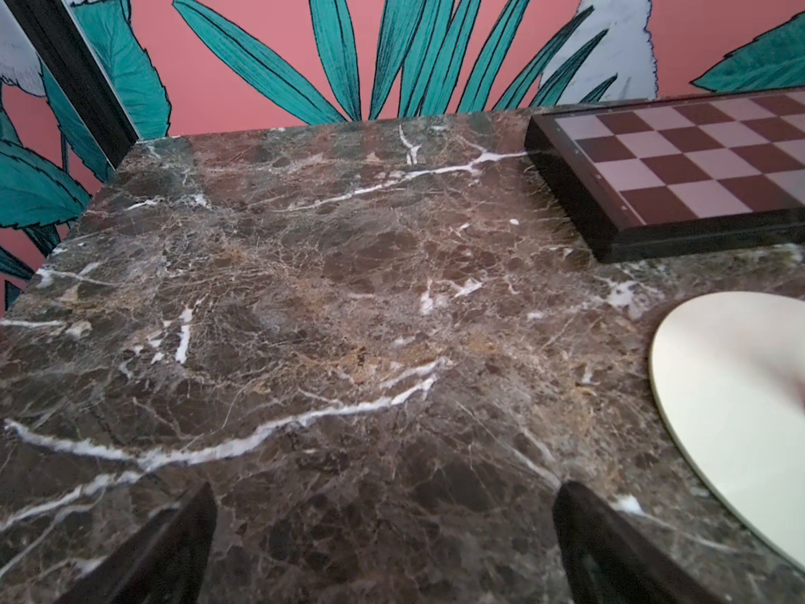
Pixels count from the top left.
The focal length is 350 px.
Relative to the end effector, the black-and-white checkered board at 729,161 falls on the right.
The z-distance from the camera to the black-and-white checkered board at 729,161 is 9.3 inches.
